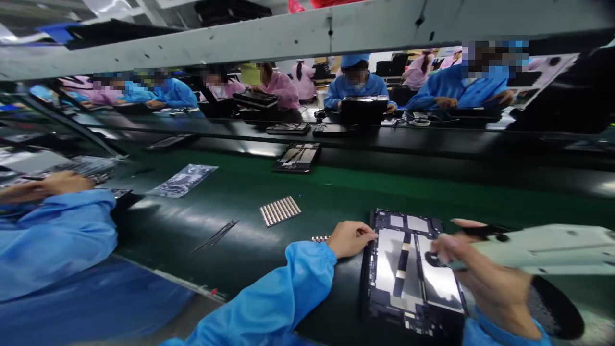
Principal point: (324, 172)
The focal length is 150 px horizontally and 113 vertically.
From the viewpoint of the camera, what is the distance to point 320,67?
10.207 ft

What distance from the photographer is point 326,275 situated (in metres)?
0.23

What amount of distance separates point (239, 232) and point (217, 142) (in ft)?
2.46

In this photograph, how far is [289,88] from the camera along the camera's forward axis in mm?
1101

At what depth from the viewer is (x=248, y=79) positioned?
79.9 cm

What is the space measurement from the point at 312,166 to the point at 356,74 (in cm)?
83.2

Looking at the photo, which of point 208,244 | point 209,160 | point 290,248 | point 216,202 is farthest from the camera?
point 209,160

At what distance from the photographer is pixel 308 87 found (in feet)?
10.95

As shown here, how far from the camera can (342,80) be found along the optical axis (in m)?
1.07

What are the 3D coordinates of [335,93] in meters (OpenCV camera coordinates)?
(0.084, -0.789, 1.130)

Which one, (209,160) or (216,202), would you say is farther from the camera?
(209,160)

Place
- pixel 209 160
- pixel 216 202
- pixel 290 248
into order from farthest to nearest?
pixel 209 160
pixel 216 202
pixel 290 248

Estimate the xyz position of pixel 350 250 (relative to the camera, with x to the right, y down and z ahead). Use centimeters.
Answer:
(4.5, 18.8, 26.6)

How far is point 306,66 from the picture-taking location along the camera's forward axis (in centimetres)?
298.0

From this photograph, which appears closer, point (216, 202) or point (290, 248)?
point (290, 248)

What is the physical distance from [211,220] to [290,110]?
3.750ft

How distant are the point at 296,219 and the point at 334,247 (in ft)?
0.55

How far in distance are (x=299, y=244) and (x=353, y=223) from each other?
0.12 metres

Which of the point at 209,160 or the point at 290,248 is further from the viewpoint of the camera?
the point at 209,160

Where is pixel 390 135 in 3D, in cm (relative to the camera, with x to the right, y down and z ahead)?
(39.4, -28.4, 89.0)

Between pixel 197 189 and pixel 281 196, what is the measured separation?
1.024ft

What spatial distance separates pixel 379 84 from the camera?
3.403 ft

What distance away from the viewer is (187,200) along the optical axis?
48.1 centimetres
